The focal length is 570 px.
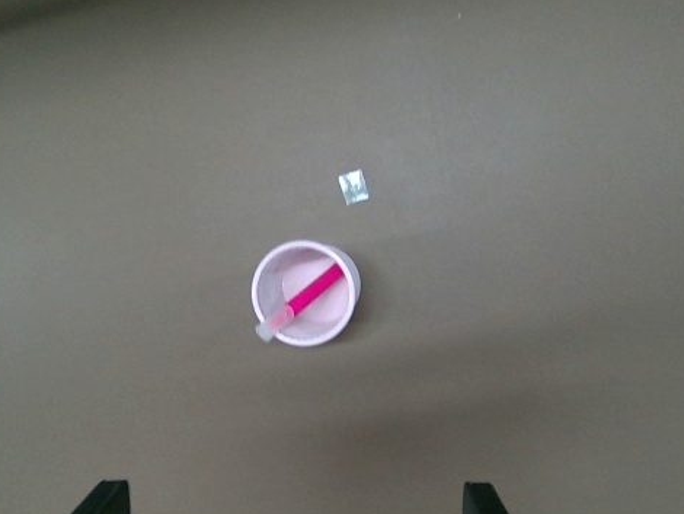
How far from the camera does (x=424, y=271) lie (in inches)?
22.23

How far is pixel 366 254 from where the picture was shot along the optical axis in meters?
0.571

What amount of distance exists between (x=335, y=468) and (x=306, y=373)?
0.105 m

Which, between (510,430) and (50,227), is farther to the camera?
(50,227)

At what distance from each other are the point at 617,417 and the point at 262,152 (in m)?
0.440

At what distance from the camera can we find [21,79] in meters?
0.613

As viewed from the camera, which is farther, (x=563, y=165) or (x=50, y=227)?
(x=50, y=227)

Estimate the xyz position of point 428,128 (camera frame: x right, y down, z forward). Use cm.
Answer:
(8.5, -12.5, 55.9)

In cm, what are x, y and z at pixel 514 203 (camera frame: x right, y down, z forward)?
(16.7, -5.2, 55.1)

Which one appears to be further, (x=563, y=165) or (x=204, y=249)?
(x=204, y=249)

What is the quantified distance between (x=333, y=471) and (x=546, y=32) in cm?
48.3

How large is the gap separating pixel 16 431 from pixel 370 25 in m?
0.590

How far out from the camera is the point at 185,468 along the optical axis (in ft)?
1.983

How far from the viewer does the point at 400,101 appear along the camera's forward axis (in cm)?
56.2

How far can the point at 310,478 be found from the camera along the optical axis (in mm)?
587

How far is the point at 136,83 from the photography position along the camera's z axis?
59.6 cm

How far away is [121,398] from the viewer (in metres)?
0.611

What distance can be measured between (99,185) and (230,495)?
364mm

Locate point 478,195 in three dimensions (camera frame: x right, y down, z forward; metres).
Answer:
(0.133, -0.059, 0.555)

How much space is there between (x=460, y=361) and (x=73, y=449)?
0.441 metres

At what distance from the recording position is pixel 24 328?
62.4cm
